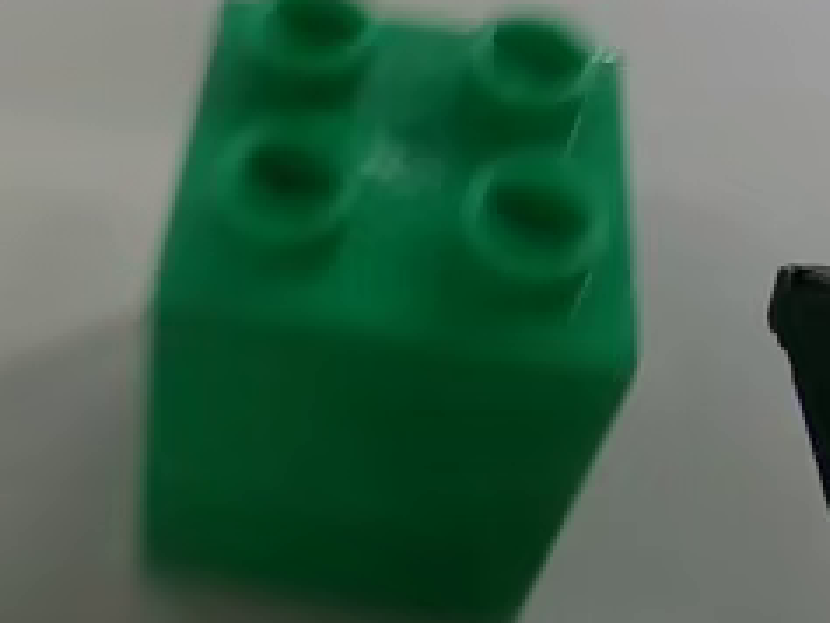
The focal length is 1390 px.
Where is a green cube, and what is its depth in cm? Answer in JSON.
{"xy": [393, 292], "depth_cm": 8.8}
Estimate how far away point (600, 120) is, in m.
0.099
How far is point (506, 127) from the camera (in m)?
0.096
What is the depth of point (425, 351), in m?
0.086
